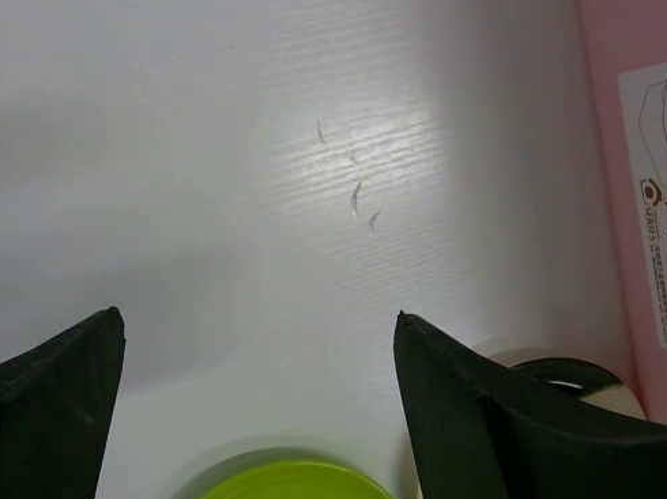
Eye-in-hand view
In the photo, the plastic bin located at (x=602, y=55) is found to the right of the gripper.
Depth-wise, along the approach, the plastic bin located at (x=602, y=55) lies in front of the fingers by 0.173m.
